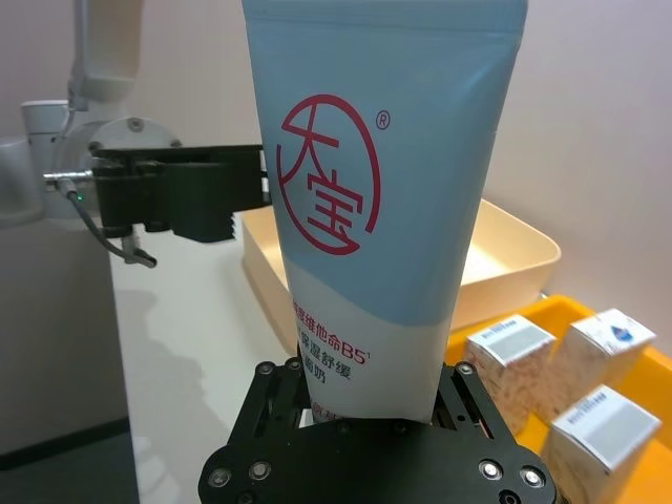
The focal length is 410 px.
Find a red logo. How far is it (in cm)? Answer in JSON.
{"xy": [326, 228], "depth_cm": 9.6}
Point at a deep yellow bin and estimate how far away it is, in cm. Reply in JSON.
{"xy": [647, 385], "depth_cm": 35.3}
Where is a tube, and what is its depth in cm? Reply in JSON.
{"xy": [381, 93], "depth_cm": 7.3}
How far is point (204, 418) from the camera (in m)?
0.34
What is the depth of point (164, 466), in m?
0.30
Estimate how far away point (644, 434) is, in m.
0.24
